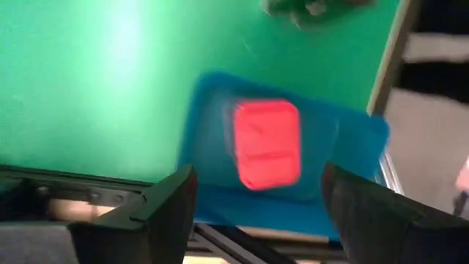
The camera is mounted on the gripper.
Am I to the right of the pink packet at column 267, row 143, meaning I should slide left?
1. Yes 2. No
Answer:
2
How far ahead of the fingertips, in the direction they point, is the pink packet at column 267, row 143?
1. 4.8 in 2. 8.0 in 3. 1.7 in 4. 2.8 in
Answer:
4
